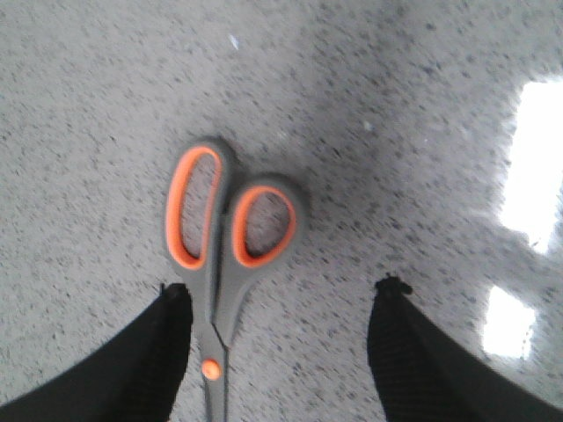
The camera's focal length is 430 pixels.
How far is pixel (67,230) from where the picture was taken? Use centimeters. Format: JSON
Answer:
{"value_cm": 27.0}
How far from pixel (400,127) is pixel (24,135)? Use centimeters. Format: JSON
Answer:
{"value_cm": 22.9}
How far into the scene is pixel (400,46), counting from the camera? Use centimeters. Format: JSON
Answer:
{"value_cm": 19.5}
